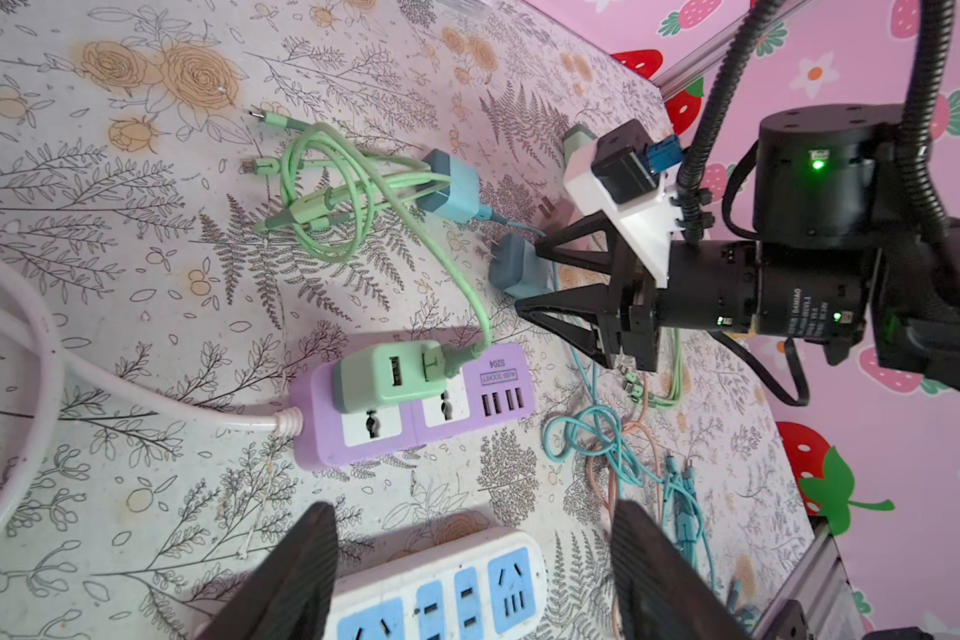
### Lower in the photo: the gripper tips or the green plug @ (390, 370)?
The gripper tips.

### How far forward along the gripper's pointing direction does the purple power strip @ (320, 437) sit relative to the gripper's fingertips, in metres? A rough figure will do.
0.10 metres.

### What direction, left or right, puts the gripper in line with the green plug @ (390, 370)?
Left.

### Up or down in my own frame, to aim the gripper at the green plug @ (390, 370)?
Down.

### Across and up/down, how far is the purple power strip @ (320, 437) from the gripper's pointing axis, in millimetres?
Left 75 millimetres, down 80 millimetres.

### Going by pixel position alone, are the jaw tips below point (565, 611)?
No.

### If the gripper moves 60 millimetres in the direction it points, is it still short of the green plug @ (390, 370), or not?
Yes.

